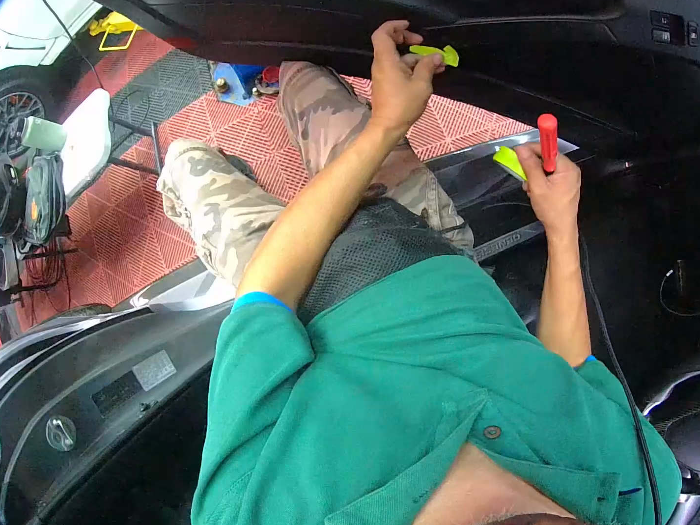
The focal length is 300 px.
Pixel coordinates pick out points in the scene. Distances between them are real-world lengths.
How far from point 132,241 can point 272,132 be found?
2.450 ft

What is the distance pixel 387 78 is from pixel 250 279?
267 millimetres

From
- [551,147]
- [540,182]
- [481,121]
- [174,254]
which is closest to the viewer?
[551,147]

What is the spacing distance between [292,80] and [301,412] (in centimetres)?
49.1

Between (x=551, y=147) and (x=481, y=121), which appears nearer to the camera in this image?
(x=551, y=147)

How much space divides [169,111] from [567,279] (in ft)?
4.59

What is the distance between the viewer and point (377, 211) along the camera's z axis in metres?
0.35

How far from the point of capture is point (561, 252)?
318 mm

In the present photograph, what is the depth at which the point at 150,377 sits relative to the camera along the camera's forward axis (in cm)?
40.2

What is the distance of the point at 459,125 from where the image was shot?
0.95m

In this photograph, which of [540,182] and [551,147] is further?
[540,182]

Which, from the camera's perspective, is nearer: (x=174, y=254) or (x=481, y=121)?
(x=481, y=121)

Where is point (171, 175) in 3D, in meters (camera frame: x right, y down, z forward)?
(-0.329, -0.154, 0.463)

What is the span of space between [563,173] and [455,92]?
336 mm

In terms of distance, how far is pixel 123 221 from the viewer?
39.90 inches

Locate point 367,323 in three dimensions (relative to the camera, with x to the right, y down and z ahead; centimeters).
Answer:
(1.7, 5.9, 29.0)

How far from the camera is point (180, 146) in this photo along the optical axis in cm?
46.7

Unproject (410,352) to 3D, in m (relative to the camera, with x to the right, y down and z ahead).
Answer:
(0.054, 0.082, 0.262)

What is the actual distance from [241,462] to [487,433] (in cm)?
17.3

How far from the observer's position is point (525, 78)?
1.612ft

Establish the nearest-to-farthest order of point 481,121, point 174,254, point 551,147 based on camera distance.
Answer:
point 551,147 → point 481,121 → point 174,254

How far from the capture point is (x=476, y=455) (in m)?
0.15

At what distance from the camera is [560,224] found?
306 mm
